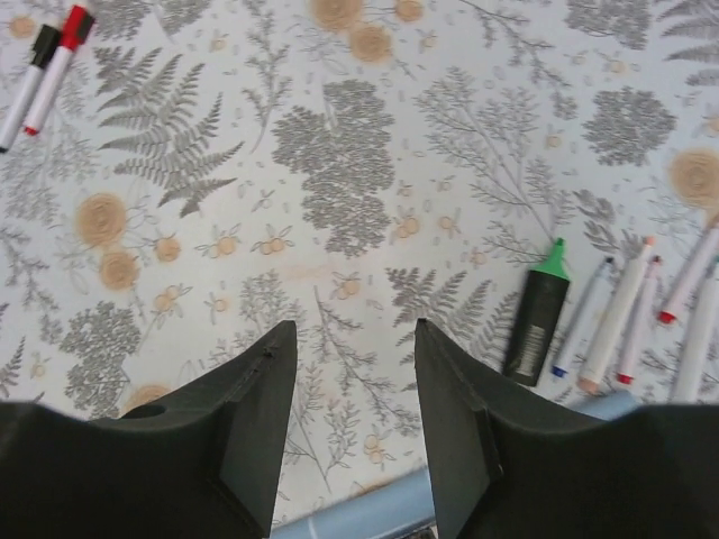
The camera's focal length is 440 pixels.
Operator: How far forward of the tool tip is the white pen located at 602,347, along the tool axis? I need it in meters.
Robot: 0.067
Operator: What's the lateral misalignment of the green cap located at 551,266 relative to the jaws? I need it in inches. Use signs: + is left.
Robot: -4.9
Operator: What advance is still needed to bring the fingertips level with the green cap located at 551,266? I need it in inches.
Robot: 4.2
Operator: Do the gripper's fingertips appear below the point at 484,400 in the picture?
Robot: no
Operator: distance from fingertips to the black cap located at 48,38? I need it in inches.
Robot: 14.0
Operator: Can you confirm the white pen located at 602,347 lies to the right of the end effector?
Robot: yes
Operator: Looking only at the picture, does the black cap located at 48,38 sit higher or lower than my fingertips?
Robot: higher
